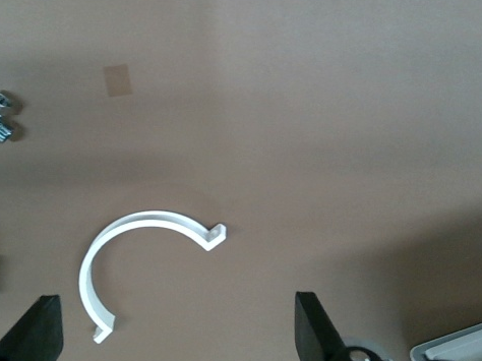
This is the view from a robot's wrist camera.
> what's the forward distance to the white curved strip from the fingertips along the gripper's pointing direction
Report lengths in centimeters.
26.2 centimeters
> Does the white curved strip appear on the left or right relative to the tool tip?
left
